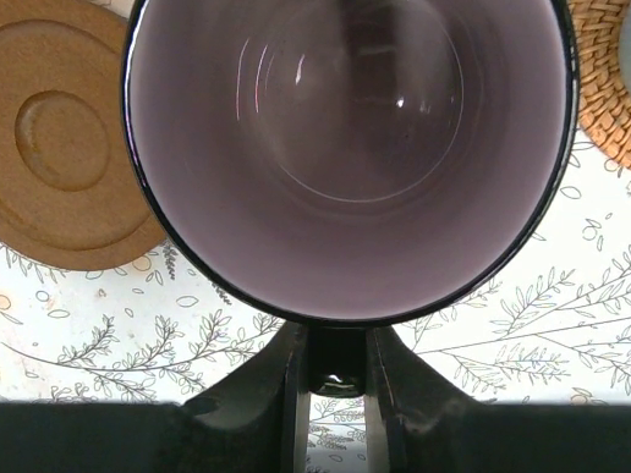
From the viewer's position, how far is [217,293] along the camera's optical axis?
22.1 centimetres

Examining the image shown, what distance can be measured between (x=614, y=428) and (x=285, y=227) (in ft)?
0.332

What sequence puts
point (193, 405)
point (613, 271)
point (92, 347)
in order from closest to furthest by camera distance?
point (193, 405) → point (613, 271) → point (92, 347)

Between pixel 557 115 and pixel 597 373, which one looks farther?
pixel 597 373

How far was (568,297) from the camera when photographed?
197 mm

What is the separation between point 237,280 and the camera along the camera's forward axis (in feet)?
0.333

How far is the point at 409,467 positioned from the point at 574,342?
189mm

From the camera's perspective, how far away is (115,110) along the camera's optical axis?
0.192 metres

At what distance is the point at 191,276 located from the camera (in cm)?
22.0

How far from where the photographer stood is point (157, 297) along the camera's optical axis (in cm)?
22.6

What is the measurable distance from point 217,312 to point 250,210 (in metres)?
0.114

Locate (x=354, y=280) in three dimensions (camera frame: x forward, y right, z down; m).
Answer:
(0.111, 0.009, 0.010)

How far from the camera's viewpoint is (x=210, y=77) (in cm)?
11.2

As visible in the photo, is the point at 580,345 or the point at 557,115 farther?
the point at 580,345

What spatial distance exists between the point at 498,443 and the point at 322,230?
4.00 inches

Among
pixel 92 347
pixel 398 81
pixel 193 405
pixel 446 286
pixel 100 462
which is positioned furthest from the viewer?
pixel 92 347

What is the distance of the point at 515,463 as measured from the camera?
2.9 centimetres

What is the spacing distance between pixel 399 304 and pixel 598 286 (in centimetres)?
13.7

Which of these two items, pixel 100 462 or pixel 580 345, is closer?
pixel 100 462

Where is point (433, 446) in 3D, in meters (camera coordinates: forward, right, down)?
(0.041, 0.011, 0.019)

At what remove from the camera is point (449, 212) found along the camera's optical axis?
0.385ft

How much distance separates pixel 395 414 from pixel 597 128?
0.155 m

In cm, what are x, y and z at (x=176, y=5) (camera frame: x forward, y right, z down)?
(9.3, -2.6, -4.4)
